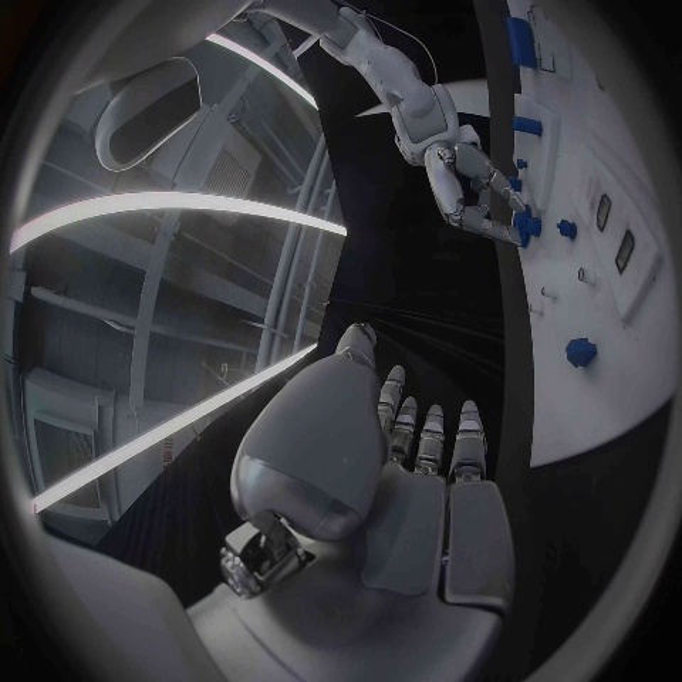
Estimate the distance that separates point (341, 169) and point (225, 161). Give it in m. approx 1.619 meters
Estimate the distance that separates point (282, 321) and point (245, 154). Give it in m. approx 1.885 meters
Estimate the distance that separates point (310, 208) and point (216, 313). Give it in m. approx 1.785 meters
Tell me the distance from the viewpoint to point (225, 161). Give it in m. The camera is 1.725 meters from point (225, 161).
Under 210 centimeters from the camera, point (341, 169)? yep
